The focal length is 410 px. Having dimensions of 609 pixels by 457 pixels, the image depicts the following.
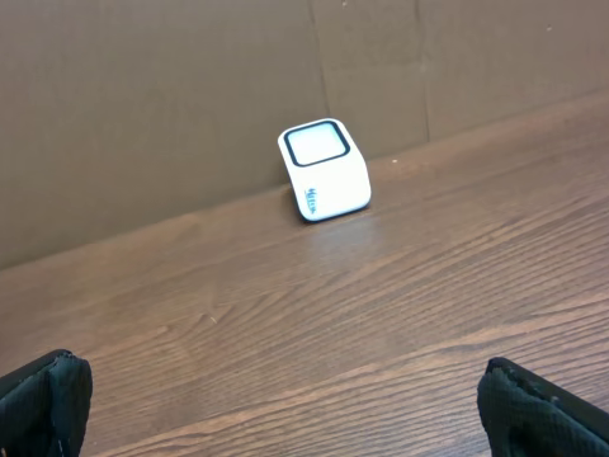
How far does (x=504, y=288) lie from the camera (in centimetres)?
34.6

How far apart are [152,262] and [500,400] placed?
0.486 m

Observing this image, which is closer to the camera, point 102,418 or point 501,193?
point 102,418

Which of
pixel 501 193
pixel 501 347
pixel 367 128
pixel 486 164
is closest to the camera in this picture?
pixel 501 347

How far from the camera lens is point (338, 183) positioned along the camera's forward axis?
19.08 inches

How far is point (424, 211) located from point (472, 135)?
0.230 meters

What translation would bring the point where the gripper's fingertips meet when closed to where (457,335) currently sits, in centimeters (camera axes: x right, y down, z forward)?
(12.0, 4.6, 21.9)

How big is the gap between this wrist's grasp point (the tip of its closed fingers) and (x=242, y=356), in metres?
0.261

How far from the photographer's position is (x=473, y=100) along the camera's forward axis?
0.641 metres

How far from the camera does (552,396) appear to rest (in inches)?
2.98

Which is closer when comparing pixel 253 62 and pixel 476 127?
pixel 253 62

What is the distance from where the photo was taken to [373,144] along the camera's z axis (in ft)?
2.100

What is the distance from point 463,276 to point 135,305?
0.334m

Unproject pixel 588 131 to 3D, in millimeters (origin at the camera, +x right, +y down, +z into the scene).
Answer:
(373, -128, 560)

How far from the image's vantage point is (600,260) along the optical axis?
1.150 ft

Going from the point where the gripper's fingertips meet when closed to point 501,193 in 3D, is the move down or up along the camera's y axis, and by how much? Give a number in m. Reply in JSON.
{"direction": "up", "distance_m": 0.073}

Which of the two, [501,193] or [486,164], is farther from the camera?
[486,164]

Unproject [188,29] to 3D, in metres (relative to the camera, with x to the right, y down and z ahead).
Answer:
(-0.149, -0.255, 0.520)

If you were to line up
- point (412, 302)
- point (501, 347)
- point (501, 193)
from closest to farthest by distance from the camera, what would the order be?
point (501, 347), point (412, 302), point (501, 193)

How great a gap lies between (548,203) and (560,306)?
0.515 ft

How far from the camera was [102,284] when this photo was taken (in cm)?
49.2

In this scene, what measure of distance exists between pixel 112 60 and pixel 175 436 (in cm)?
46.2

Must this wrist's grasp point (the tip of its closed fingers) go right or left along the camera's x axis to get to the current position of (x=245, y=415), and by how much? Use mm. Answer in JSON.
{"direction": "left", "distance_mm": 36}

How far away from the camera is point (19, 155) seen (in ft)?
1.814

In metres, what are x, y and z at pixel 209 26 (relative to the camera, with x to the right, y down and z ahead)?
(-0.122, -0.260, 0.522)

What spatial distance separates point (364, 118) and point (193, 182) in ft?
0.896

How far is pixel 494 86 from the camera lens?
639mm
